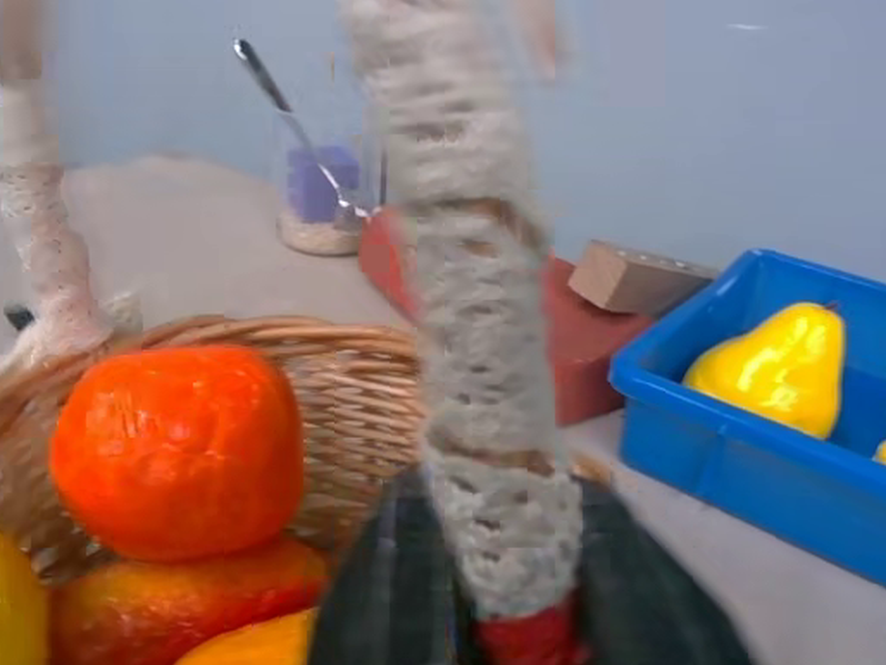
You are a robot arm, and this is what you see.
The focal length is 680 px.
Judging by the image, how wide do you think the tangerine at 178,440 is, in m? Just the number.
0.065
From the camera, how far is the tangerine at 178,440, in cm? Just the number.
16.9
